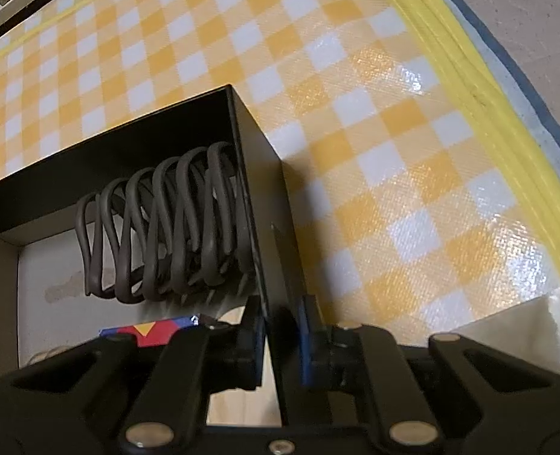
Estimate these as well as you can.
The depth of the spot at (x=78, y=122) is 28.6 centimetres.
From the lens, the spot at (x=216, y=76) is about 25.9 centimetres away.
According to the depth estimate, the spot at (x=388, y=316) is 18.4 centimetres from the camera.
